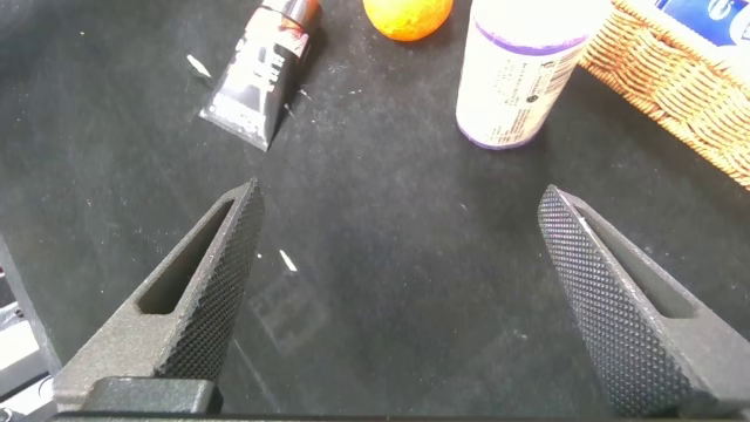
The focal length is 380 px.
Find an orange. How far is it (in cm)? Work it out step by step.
Location: (407, 19)
Opposite edges: (370, 20), (444, 20)
Span in pixels = 444 - 370 = 74 px
Actual span ≈ 5.9 cm
Depth = focal length · actual span / span in pixels = 380 · 5.9 / 74 = 30.3 cm
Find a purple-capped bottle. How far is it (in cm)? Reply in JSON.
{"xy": [527, 36], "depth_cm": 17.9}
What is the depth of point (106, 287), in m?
0.306
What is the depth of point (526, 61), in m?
0.189
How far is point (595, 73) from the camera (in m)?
0.285
